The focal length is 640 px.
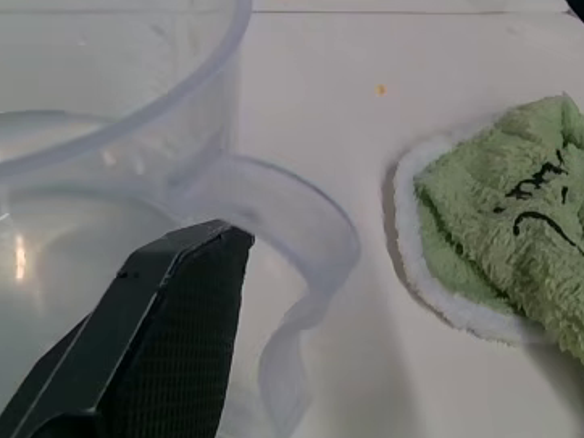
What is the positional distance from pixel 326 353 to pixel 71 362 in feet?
0.421

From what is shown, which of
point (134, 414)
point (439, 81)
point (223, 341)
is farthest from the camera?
point (439, 81)

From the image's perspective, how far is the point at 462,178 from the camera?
22.4 cm

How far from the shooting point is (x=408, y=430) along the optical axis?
6.81 inches

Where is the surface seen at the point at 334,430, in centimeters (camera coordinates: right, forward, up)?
(1.2, 17.0, -5.6)

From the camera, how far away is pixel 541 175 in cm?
21.3

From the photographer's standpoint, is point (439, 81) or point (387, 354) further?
point (439, 81)

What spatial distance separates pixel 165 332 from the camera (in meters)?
0.070

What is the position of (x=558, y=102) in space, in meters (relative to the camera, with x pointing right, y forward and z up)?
(0.101, 0.230, 0.044)

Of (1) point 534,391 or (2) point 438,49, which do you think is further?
(2) point 438,49

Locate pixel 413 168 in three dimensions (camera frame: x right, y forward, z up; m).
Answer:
(0.046, 0.234, 0.019)

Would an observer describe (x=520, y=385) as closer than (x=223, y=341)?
No

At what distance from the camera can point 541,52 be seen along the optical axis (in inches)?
12.12

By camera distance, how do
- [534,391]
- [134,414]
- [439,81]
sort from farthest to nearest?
[439,81] > [534,391] > [134,414]

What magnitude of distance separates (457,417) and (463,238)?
0.057 metres

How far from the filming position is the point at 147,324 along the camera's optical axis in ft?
0.220

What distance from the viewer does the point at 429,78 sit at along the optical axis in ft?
0.945

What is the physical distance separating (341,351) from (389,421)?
2.4cm

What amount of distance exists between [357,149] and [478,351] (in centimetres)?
9.6

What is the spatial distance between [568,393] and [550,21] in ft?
0.750

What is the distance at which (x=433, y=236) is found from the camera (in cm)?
21.0

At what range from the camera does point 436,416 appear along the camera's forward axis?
0.177 m

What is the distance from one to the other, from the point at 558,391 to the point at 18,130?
7.18 inches
